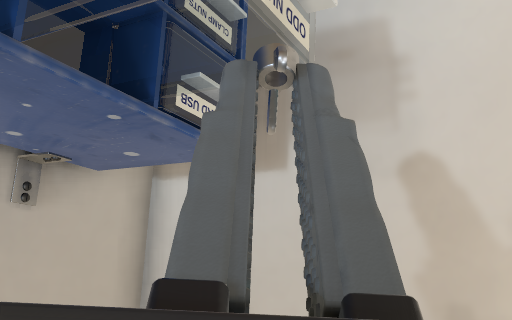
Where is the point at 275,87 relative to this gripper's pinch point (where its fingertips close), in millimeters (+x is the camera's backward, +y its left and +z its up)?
(2, 0, -1)

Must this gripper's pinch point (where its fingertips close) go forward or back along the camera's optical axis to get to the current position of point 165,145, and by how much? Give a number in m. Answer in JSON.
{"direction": "forward", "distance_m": 0.193}

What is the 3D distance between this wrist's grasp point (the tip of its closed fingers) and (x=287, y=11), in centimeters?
6.6

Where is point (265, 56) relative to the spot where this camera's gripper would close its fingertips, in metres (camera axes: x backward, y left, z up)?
(0.008, 0.003, 0.008)

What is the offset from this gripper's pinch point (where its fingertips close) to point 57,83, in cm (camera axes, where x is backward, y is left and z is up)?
(-8.3, 10.9, 1.3)

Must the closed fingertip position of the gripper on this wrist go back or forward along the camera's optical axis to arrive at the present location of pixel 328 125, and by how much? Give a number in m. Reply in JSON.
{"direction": "back", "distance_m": 0.041}

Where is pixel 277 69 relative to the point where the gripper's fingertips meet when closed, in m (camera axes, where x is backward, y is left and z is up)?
(0.023, 0.000, 0.001)

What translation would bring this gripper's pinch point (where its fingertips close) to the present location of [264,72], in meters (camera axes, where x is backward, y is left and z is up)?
(0.008, 0.004, 0.003)

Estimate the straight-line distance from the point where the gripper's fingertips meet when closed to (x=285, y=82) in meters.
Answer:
0.005

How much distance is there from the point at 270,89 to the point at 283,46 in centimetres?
2.2

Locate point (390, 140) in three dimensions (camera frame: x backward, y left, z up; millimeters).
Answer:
(-434, -121, 18)

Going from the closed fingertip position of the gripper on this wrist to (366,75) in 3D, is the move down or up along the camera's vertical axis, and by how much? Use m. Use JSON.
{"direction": "up", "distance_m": 0.055}

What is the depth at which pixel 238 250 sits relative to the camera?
8.8 centimetres

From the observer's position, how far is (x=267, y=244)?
1.539 feet

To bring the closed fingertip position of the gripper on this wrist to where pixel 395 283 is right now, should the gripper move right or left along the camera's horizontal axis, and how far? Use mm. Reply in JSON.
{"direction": "right", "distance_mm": 17}

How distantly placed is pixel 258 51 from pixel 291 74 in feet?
0.045

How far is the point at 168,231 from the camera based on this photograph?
1.744 feet

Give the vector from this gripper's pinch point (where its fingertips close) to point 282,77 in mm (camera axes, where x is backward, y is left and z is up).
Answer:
(1, -2, 2)

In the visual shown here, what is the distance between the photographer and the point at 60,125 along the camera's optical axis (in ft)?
1.053

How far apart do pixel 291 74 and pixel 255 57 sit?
0.045 feet
